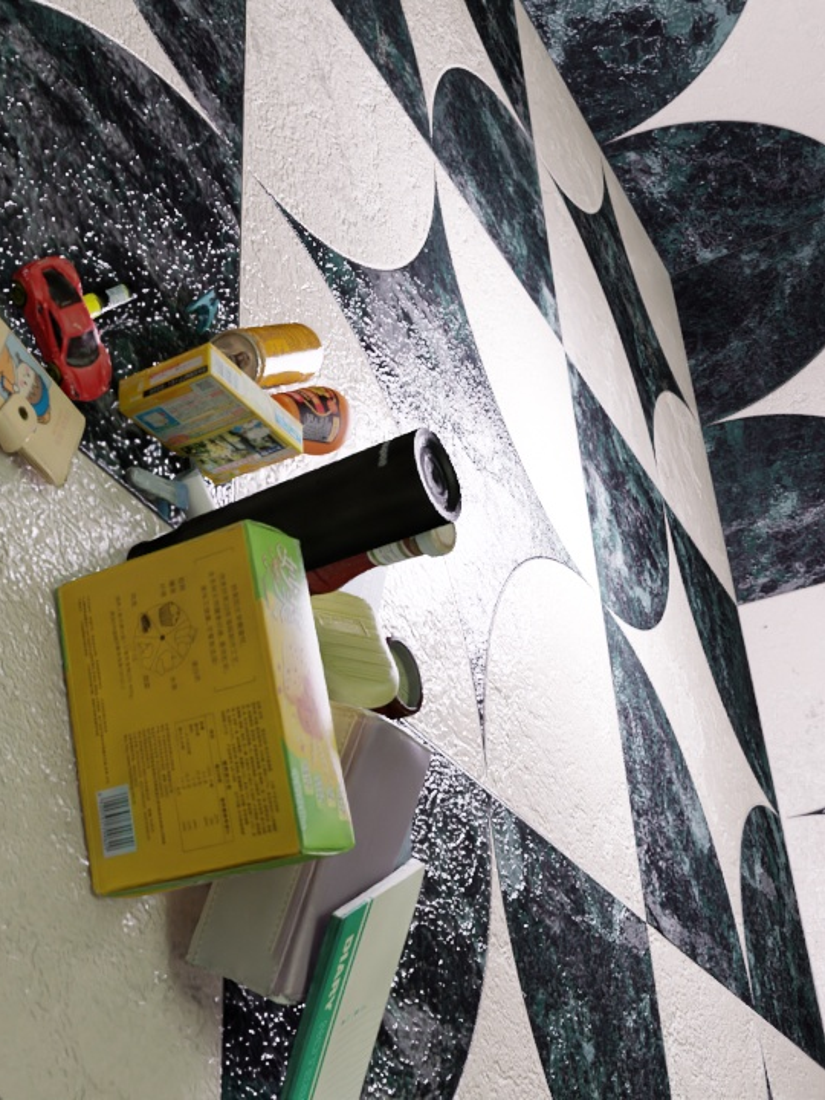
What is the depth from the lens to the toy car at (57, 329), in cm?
100.3
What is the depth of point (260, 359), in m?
1.23
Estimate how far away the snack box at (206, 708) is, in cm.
89.6
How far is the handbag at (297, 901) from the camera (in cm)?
97.2
